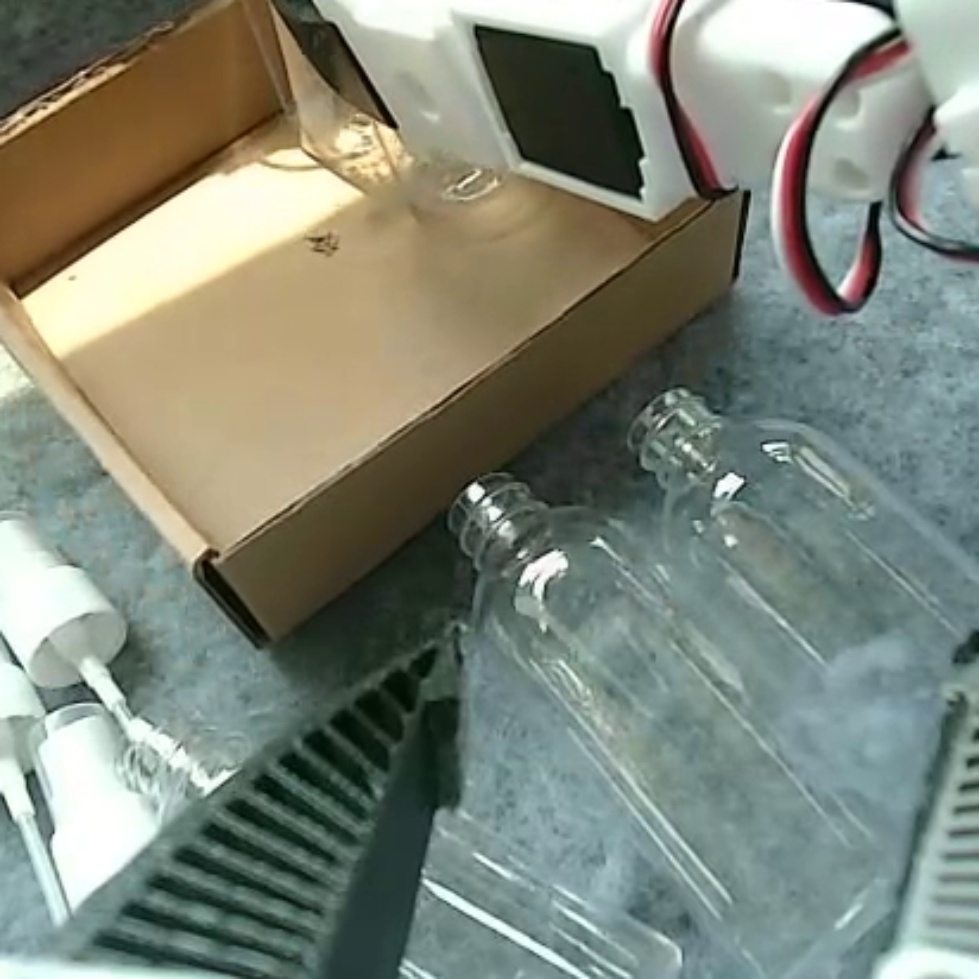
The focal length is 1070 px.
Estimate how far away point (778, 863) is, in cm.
20.5
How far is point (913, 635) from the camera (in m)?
0.223
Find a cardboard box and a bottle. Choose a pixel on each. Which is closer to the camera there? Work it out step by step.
Cardboard box: at (288, 362), depth ≈ 28.1 cm
Bottle: at (780, 868), depth ≈ 20.4 cm
Compare the depths: 20.4 < 28.1
Answer: bottle
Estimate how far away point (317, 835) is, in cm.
10.1
